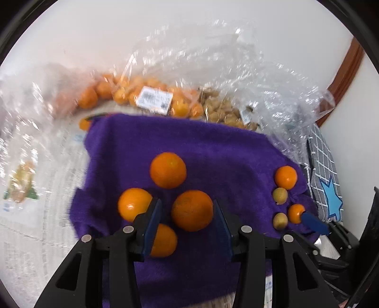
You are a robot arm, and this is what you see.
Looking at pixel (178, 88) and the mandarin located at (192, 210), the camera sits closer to the mandarin located at (192, 210).
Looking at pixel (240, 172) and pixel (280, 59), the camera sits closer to pixel (240, 172).
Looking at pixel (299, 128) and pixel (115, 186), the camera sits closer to pixel (115, 186).
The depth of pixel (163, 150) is 19.2 centimetres.
